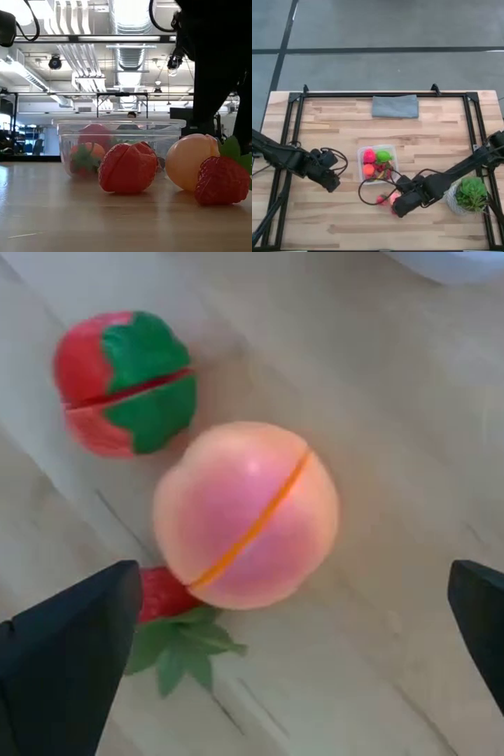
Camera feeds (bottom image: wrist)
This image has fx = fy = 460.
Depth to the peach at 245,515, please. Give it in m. About 0.113 m.
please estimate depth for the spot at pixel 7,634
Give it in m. About 0.069 m.
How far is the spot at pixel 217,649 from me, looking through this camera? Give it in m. About 0.147 m.
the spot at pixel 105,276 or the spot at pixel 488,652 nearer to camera The spot at pixel 488,652.
